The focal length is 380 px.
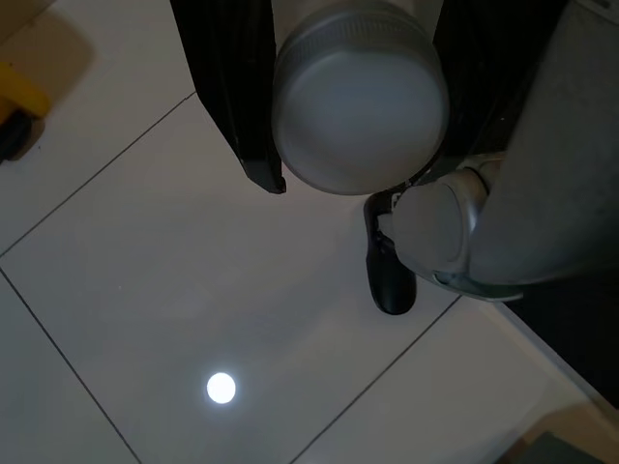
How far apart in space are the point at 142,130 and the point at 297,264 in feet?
1.132

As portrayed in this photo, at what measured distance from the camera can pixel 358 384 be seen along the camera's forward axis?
54.6 cm

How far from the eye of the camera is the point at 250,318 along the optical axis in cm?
56.6

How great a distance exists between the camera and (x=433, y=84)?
0.238 ft

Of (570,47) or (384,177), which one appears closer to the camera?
(384,177)

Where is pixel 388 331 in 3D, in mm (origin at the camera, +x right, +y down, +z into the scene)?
(114, 140, 556)

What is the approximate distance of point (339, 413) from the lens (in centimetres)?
54.4

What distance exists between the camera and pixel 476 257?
0.237 meters

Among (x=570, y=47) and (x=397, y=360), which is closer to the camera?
(x=570, y=47)

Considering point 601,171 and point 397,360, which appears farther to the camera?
point 397,360

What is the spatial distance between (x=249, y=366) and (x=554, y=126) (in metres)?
0.508

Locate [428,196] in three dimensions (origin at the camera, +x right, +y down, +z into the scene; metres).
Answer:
(0.087, -0.027, 0.283)

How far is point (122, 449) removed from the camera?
0.547 meters

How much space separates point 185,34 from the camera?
65 mm

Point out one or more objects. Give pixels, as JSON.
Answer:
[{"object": "floor tiles", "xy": [145, 291]}]

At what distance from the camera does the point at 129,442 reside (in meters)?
0.548

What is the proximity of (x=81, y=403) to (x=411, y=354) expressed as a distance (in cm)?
48.8

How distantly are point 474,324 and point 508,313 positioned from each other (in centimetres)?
5.2
